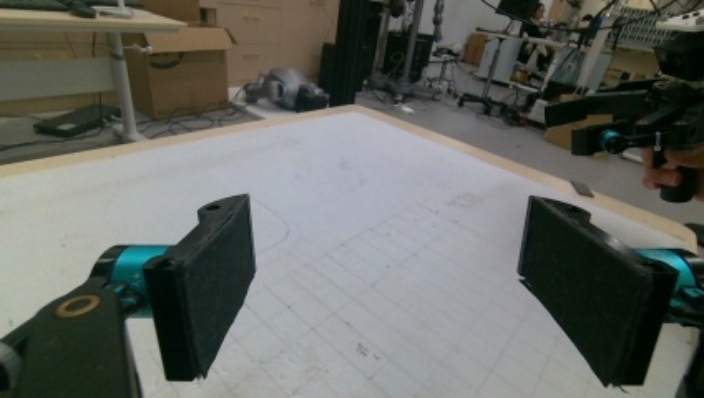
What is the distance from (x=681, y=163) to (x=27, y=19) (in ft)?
5.013

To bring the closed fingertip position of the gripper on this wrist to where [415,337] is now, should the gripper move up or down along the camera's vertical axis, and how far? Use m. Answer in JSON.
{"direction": "down", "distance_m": 0.082}

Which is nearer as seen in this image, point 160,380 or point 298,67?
point 160,380

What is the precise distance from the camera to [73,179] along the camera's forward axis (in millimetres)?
338

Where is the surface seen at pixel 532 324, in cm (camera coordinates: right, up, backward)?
(12.9, -9.0, -25.7)

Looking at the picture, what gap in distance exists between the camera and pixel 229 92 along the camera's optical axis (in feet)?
9.104

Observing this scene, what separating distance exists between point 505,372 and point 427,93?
3765 mm

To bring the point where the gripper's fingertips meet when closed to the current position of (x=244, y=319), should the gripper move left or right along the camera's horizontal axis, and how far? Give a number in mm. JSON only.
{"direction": "left", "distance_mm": 77}

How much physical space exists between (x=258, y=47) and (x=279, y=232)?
296.9 cm

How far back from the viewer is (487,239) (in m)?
0.345

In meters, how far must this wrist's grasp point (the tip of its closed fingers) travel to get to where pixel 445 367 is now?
0.147

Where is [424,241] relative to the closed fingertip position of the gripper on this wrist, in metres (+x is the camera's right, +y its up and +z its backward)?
(0.056, -0.031, -0.215)

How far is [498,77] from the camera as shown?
3.878 meters

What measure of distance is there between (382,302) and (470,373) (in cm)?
7.1

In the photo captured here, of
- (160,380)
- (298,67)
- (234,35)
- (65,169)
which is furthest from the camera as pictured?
(298,67)

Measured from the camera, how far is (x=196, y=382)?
188 mm

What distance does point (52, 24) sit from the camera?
3.603 feet

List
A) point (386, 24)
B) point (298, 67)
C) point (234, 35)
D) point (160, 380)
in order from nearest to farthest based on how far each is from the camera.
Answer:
point (160, 380) → point (234, 35) → point (298, 67) → point (386, 24)

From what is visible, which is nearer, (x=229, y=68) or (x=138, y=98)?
(x=138, y=98)

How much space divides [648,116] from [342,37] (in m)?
1.300

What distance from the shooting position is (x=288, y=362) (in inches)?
8.09

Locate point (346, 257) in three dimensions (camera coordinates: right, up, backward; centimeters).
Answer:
(-0.5, -4.8, -29.3)

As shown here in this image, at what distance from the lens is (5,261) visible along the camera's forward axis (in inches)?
9.52

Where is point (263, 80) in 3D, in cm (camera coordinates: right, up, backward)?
(-65.9, 87.9, -266.0)

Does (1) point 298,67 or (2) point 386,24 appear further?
(2) point 386,24

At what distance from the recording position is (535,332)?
25.0 centimetres

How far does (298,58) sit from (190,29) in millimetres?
1258
